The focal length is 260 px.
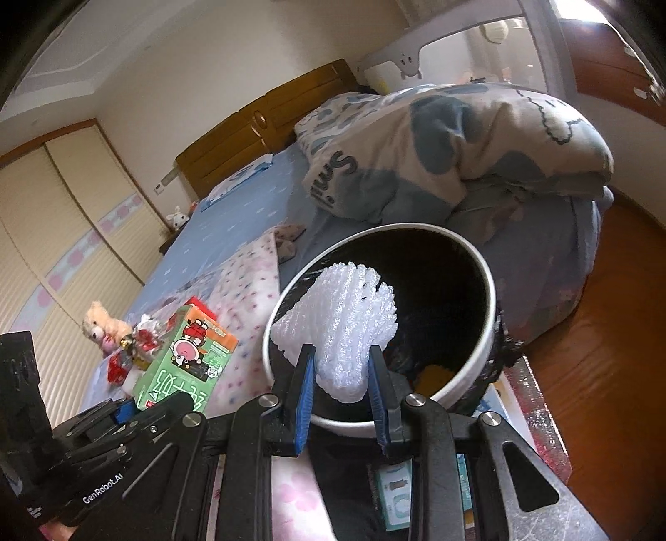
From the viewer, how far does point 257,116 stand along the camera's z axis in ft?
5.807

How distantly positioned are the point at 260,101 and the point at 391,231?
2.204 metres

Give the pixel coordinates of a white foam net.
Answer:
[346,321]

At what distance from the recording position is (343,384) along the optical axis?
100 millimetres

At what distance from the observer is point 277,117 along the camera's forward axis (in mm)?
1802

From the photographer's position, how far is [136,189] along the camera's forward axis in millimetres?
1918

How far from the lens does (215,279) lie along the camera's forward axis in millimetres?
444

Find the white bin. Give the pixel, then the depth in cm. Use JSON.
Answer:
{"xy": [491, 300], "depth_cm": 14.9}

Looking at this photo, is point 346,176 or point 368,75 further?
point 368,75

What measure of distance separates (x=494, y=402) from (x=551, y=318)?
36.1cm

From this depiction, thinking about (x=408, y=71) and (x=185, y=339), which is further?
(x=408, y=71)

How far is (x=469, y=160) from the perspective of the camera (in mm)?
290

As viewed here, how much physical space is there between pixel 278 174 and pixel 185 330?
134.7cm

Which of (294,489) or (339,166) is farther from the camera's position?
(339,166)

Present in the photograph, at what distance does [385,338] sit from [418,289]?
177mm

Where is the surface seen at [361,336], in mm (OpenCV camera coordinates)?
(10, 22, 108)

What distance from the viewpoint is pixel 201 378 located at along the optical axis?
5.81 inches

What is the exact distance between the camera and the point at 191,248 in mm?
1106

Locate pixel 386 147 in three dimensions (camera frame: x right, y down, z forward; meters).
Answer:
(0.073, -0.210, 0.344)
